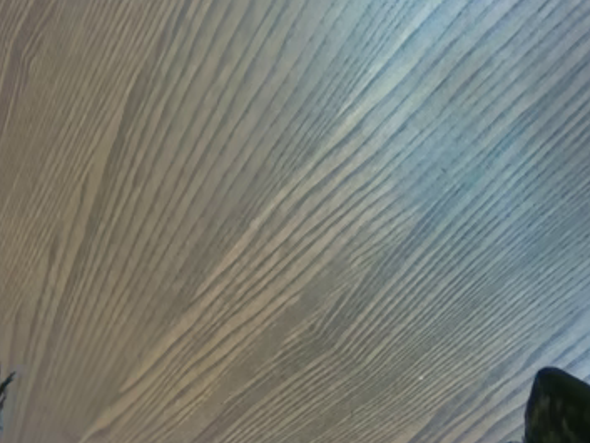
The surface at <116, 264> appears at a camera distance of 41.6 centimetres.
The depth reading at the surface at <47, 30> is 36.6 centimetres.
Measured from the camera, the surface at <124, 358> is 45.0 centimetres away.
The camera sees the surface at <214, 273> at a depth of 38.0 centimetres.
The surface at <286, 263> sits 35.4 centimetres from the camera.
